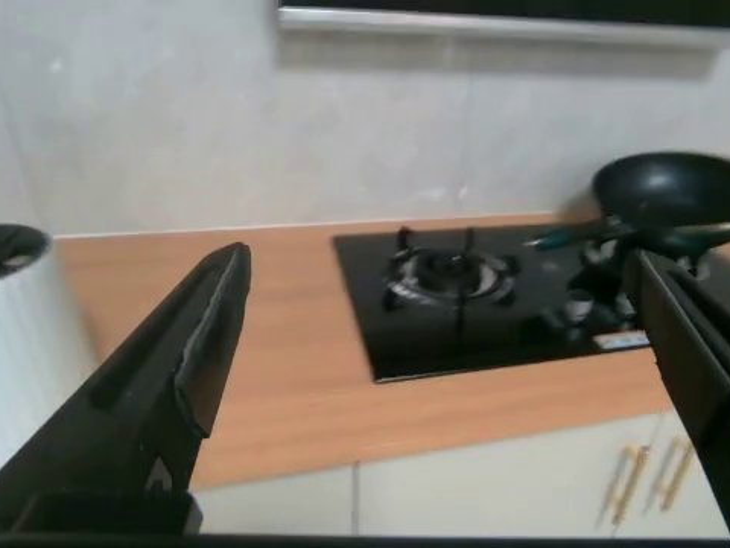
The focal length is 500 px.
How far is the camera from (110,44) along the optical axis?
31.95 inches

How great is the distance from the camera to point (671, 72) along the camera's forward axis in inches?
38.83

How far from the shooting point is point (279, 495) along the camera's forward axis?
1.729 feet

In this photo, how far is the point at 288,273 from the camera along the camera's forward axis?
83.8 centimetres

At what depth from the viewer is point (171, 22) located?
2.652 ft

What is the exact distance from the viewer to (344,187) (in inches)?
39.48

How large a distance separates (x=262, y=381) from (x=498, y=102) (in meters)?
0.708

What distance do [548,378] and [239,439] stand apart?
375 millimetres

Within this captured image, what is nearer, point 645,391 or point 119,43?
point 645,391

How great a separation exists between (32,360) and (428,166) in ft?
2.497

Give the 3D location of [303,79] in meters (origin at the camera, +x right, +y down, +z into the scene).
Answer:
(-0.107, -0.340, 0.883)

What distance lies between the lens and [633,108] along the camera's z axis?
1025 mm

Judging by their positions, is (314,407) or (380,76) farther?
(380,76)

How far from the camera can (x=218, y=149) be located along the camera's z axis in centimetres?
92.0

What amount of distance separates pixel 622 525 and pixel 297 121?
2.846 feet

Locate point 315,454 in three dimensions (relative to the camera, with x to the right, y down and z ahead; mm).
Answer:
(-50, 183, 508)

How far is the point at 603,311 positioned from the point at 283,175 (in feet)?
2.031

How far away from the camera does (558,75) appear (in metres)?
0.961

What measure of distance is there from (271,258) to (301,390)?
1.147ft

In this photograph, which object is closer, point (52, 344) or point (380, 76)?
point (52, 344)

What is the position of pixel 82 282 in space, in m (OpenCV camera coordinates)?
(-0.431, 0.013, 0.794)
